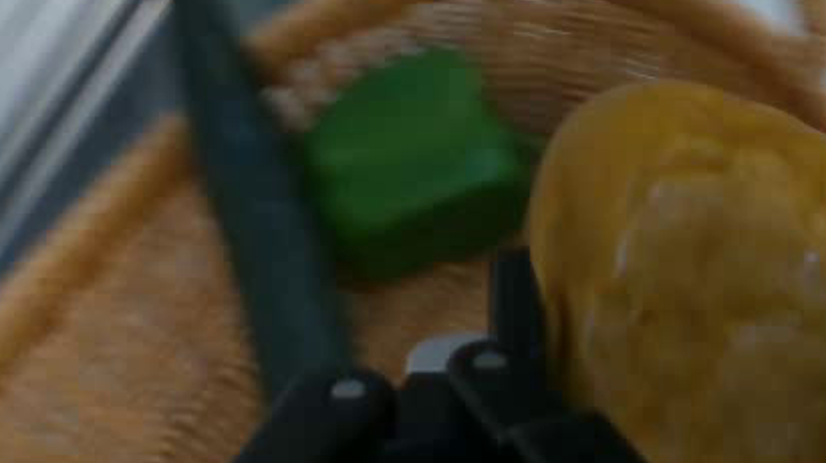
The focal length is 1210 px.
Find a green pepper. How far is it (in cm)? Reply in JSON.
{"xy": [405, 168], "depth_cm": 42.1}
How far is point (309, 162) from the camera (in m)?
0.429
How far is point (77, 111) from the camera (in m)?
0.609
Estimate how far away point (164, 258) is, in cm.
44.6
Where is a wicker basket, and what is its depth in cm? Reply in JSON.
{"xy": [45, 423], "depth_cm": 42.7}
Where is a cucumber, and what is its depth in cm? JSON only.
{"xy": [256, 220], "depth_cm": 40.4}
